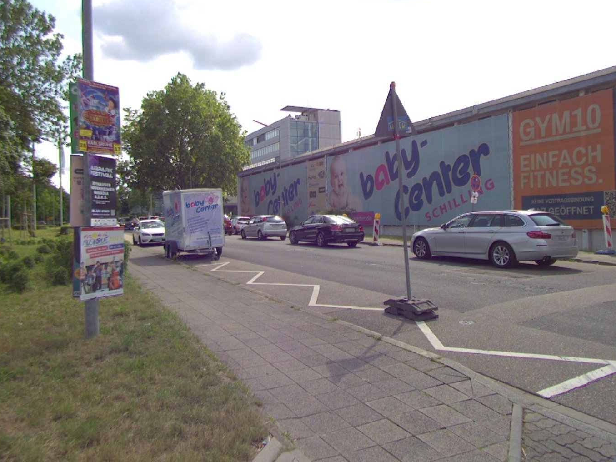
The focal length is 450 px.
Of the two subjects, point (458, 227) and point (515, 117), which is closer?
point (458, 227)

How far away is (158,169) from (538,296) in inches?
2344

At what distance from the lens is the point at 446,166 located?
28.7 meters

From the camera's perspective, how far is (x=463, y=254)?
42.4 ft

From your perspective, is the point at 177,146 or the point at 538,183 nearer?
the point at 538,183

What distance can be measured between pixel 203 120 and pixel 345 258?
165 feet

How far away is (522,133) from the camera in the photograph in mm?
24045

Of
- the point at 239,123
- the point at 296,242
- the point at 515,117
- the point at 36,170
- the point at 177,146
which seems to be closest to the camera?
the point at 296,242

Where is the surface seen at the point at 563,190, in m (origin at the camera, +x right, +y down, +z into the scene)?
(12.35, -1.92, 22.40)

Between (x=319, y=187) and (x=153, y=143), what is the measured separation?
95.1ft

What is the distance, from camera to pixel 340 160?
128 ft

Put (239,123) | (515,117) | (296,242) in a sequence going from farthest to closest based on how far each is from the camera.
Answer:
(239,123) → (515,117) → (296,242)

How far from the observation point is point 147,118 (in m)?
59.9

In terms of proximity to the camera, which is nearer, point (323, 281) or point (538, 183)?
point (323, 281)

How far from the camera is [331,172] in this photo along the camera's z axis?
4033 cm

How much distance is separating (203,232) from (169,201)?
2271mm

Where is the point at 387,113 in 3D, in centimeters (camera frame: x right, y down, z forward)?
(119, -171, 683)

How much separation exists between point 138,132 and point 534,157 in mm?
52374

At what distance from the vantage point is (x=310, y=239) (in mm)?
21579

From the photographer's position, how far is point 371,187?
116 feet

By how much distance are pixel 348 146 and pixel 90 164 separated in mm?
33380

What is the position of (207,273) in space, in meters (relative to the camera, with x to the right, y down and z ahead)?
(-2.67, 1.08, 11.82)

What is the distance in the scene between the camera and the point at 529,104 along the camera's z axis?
78.5 feet
